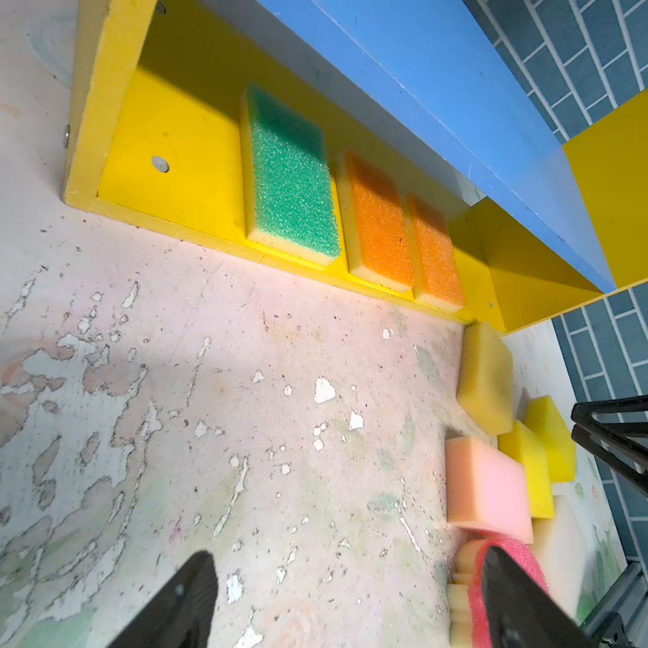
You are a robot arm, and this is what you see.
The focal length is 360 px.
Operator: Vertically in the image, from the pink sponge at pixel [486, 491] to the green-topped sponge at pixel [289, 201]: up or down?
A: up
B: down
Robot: A
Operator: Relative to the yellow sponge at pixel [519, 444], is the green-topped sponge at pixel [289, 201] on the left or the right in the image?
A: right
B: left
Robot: B
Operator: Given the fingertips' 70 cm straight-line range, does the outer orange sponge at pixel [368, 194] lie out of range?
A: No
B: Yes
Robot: A
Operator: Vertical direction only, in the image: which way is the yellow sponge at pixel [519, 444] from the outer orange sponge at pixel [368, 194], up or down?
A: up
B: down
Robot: B
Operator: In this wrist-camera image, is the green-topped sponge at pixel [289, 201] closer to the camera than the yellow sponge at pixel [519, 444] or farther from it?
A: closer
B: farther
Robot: A
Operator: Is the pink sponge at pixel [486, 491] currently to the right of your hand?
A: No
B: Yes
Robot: B
